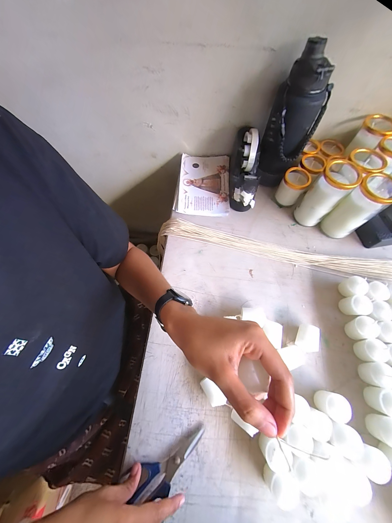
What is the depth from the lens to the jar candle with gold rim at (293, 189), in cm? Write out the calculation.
Opposite edges: (304, 169), (277, 203)
Real size across the line of sight: about 11.0 cm
Size in pixels = sqrt((304 - 277)^2 + (203 - 169)^2) = 43 px
Focal length: about 190 px
Depth = focal length * real size / size in pixels = 190 * 11.0 / 43 = 48.6 cm
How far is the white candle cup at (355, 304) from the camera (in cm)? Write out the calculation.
Opposite edges: (338, 305), (373, 305)
Real size across the line of sight: about 7.1 cm
Size in pixels = 373 - 338 = 35 px
Depth = focal length * real size / size in pixels = 190 * 7.1 / 35 = 38.5 cm
